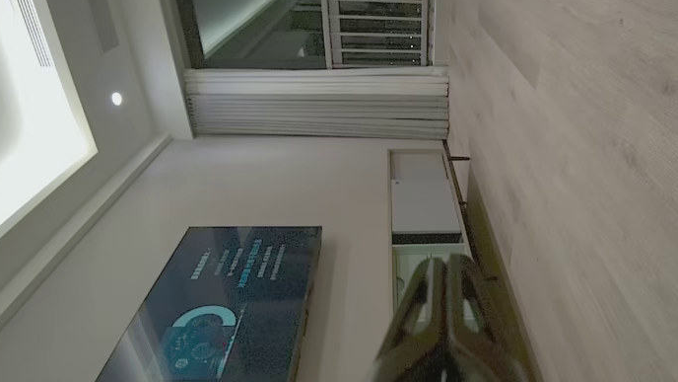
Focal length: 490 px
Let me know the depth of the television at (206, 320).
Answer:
It's roughly 2.25 m from the lens.
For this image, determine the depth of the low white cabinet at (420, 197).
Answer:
That's 2.49 m.
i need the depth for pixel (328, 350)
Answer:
2.07 m or so.
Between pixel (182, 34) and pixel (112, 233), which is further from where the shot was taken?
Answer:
Pixel (182, 34), by depth.
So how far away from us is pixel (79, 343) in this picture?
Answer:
Maybe 2.34 m.
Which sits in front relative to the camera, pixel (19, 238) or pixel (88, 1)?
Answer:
Pretty sure it's pixel (19, 238).
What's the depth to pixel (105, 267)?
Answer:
Close to 2.84 m.
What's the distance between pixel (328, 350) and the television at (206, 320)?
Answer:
0.55 m or so.
